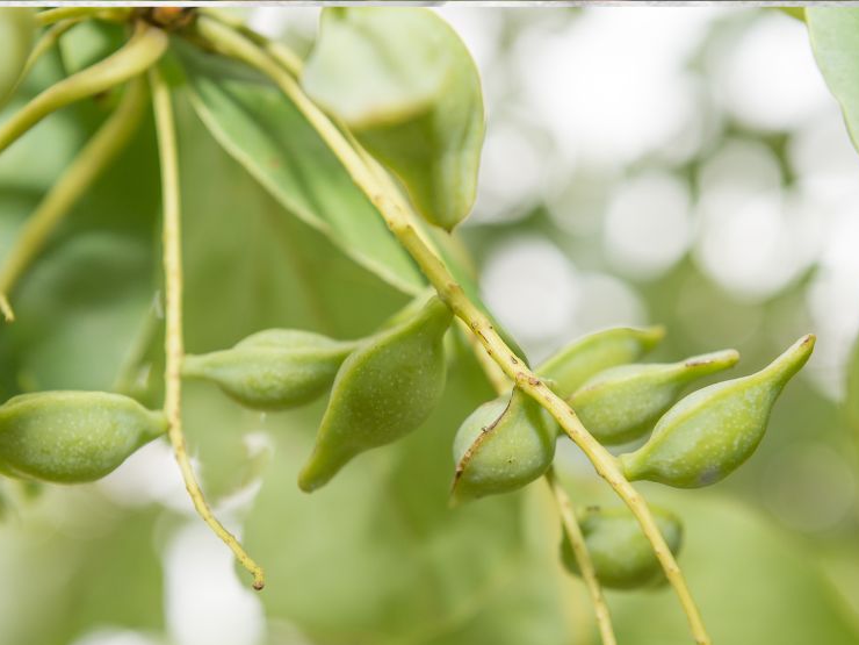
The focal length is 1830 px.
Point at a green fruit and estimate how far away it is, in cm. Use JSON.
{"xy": [405, 99], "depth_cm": 15.6}
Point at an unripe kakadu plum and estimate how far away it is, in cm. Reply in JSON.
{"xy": [381, 392], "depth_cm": 17.3}
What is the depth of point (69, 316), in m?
0.241
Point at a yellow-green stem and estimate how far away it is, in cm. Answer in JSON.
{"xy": [178, 316], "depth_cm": 19.0}
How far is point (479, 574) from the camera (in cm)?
26.8
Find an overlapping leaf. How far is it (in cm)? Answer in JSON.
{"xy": [294, 164], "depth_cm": 22.2}
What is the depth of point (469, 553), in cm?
26.7
